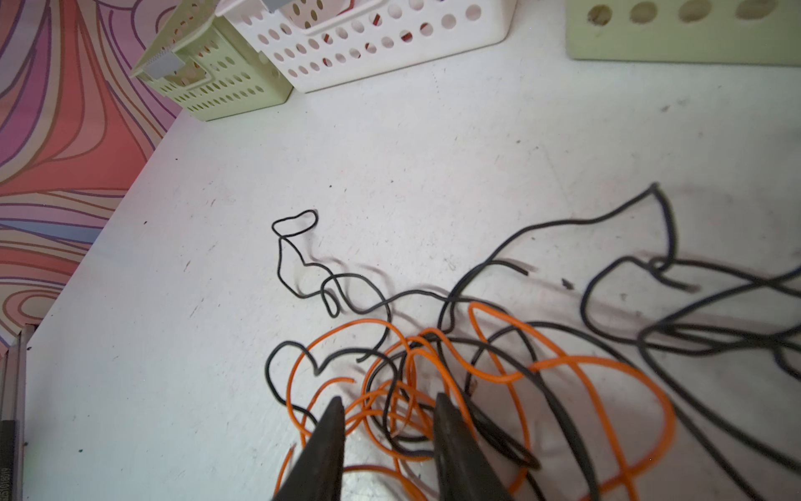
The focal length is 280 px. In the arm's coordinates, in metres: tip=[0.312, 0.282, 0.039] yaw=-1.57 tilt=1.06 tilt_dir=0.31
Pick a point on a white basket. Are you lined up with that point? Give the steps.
White basket: pixel (385, 35)
Spot straight below the gripper: (408, 410)
Error right in the picture ≈ 0.008 m, ignoring height (the point only appears left of the landing spot because of the viewpoint)
Error up in the picture ≈ 0.205 m
Picture right, in the arm's axes = (cos(yaw), sin(yaw)) = (cos(-1.57), sin(-1.57)) = (0.001, -1.000)
Picture up, in the arm's axes = (-sin(yaw), cos(yaw)) = (1.000, 0.001)
Move = error right · picture right + error up · picture up = 0.008 · (0.001, -1.000) + 0.205 · (1.000, 0.001) = (0.205, -0.008) m
New position = tip + move = (0.312, 0.282) + (0.205, -0.008) = (0.517, 0.274) m
Distance to move = √(0.205² + (-0.008)²) = 0.205 m
Lined up (within 0.02 m)? 0.205 ≥ 0.02, so no
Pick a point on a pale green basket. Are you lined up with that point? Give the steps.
Pale green basket: pixel (198, 65)
Spot straight below the gripper: (408, 410)
Error right in the picture ≈ -0.175 m
Error up in the picture ≈ 0.274 m
Picture right, in the arm's axes = (cos(yaw), sin(yaw)) = (cos(-1.57), sin(-1.57)) = (0.001, -1.000)
Picture up, in the arm's axes = (-sin(yaw), cos(yaw)) = (1.000, 0.001)
Move = error right · picture right + error up · picture up = -0.175 · (0.001, -1.000) + 0.274 · (1.000, 0.001) = (0.274, 0.175) m
New position = tip + move = (0.312, 0.282) + (0.274, 0.175) = (0.586, 0.457) m
Distance to move = √(0.274² + 0.175²) = 0.325 m
Lined up (within 0.02 m)? 0.325 ≥ 0.02, so no
